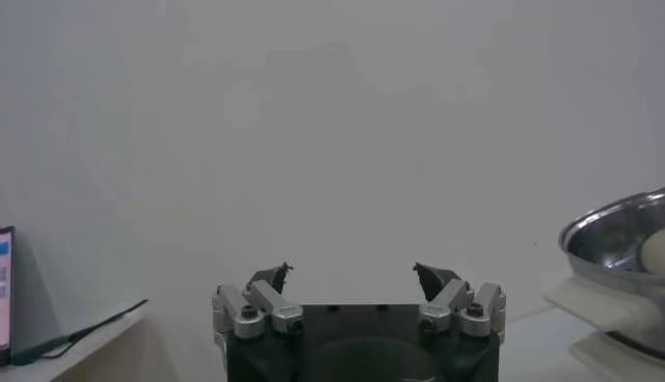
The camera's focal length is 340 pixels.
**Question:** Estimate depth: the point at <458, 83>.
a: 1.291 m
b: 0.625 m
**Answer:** b

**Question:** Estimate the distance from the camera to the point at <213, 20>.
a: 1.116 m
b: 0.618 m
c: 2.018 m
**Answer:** b

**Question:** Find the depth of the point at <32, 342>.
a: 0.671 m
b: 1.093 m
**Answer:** a

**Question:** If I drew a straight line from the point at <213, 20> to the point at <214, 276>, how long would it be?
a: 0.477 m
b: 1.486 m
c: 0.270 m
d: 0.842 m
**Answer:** a

